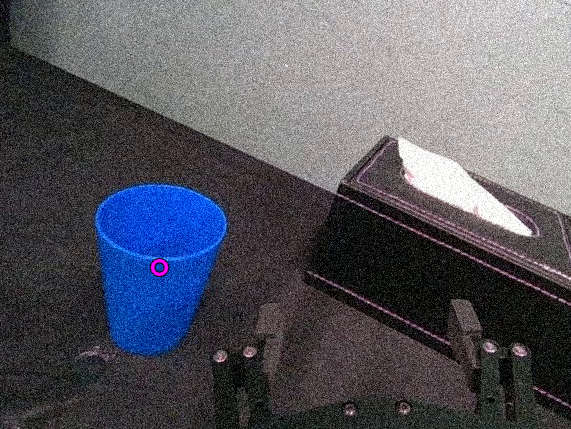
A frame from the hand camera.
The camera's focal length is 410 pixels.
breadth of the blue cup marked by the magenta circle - 5.3 cm
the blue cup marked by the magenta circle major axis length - 9.5 cm
